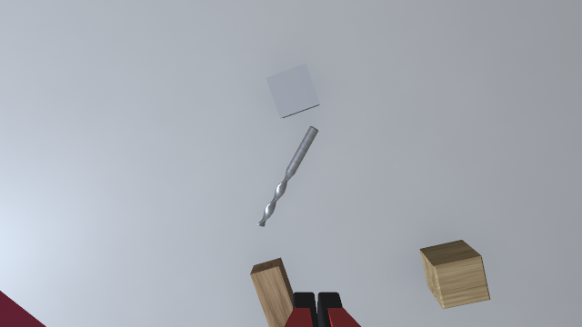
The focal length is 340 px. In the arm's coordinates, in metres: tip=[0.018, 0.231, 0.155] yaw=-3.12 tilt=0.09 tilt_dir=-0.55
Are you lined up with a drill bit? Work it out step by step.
Drill bit: pixel (290, 172)
Where the gripper would land: (313, 191)
Error right in the picture ≈ -0.019 m
Error up in the picture ≈ 0.017 m
Picture right, in the arm's axes = (cos(yaw), sin(yaw)) = (cos(-3.12), sin(-3.12)) = (-1.000, -0.022)
Picture up, in the arm's axes = (-sin(yaw), cos(yaw)) = (0.022, -1.000)
Move = error right × picture right + error up × picture up = -0.019 × (-1.000, -0.022) + 0.017 × (0.022, -1.000) = (0.019, -0.017) m
New position = tip + move = (0.018, 0.231) + (0.019, -0.017) = (0.037, 0.214) m
Length of the move = √(0.019² + (-0.017)²) = 0.025 m
Lined up (within 0.02 m)? 0.025 ≥ 0.02, so no
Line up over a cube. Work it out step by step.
Cube: pixel (455, 273)
Where the gripper would land: (313, 191)
Error right in the picture ≈ 0.101 m
Error up in the picture ≈ -0.049 m
Picture right, in the arm's axes = (cos(yaw), sin(yaw)) = (cos(-3.12), sin(-3.12)) = (-1.000, -0.022)
Picture up, in the arm's axes = (-sin(yaw), cos(yaw)) = (0.022, -1.000)
Move = error right × picture right + error up × picture up = 0.101 × (-1.000, -0.022) + (-0.049) × (0.022, -1.000) = (-0.102, 0.047) m
New position = tip + move = (0.018, 0.231) + (-0.102, 0.047) = (-0.084, 0.278) m
Length of the move = √((-0.102)² + 0.047²) = 0.112 m
Already lined up (within 0.02 m)? 0.112 ≥ 0.02, so no
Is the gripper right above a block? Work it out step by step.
Block: pixel (273, 292)
Where the gripper would land: (313, 191)
Error right in the picture ≈ -0.031 m
Error up in the picture ≈ -0.078 m
Picture right, in the arm's axes = (cos(yaw), sin(yaw)) = (cos(-3.12), sin(-3.12)) = (-1.000, -0.022)
Picture up, in the arm's axes = (-sin(yaw), cos(yaw)) = (0.022, -1.000)
Move = error right × picture right + error up × picture up = -0.031 × (-1.000, -0.022) + (-0.078) × (0.022, -1.000) = (0.029, 0.079) m
New position = tip + move = (0.018, 0.231) + (0.029, 0.079) = (0.047, 0.310) m
Length of the move = √(0.029² + 0.079²) = 0.084 m
Lined up (within 0.02 m)? 0.084 ≥ 0.02, so no
